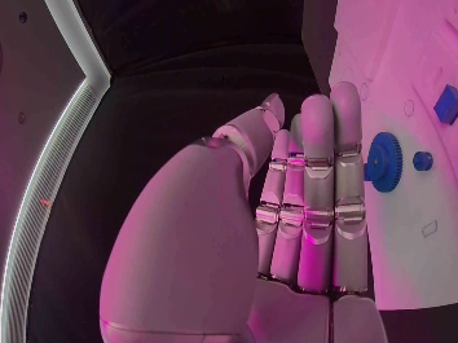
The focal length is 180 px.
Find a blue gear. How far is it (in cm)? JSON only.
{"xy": [384, 161], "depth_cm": 16.2}
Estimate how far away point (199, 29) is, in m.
0.911
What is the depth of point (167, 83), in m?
0.980
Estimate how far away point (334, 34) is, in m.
0.307
